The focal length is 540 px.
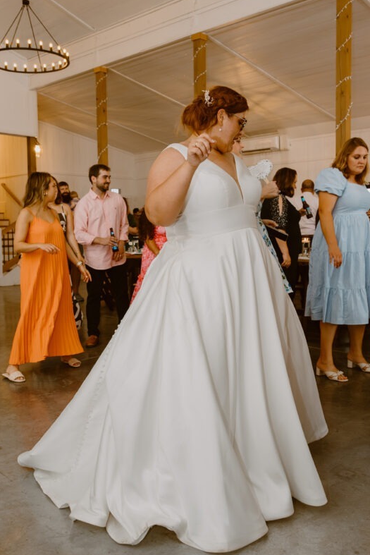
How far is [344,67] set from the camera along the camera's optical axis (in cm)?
621

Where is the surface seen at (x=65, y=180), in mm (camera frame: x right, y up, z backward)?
(-3190, 2591, -14231)

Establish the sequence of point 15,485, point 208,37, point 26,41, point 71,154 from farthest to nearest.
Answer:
point 71,154, point 26,41, point 208,37, point 15,485

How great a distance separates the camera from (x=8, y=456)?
2.60m

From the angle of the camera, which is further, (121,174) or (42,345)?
(121,174)

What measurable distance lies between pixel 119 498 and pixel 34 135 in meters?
10.1

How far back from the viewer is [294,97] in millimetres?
10316

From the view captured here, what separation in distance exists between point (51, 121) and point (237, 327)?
12.8m

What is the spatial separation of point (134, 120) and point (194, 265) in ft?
37.4

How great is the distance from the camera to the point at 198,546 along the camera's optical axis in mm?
1784

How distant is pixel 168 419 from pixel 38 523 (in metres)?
0.65

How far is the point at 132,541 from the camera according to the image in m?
1.82

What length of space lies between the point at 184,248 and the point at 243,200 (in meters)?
0.31

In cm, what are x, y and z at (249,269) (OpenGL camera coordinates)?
(24, 3, -201)

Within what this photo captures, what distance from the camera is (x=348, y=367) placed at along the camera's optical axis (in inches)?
161

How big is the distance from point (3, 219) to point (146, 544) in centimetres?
1239

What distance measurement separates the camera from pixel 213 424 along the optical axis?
5.96ft

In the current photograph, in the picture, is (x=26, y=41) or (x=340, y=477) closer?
(x=340, y=477)

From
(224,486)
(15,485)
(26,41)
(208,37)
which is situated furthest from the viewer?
(26,41)

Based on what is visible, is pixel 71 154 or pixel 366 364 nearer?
pixel 366 364

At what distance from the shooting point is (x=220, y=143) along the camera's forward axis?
2.06 m

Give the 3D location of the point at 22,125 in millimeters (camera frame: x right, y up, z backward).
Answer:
(-3244, 3033, -10642)

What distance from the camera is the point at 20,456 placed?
7.92ft
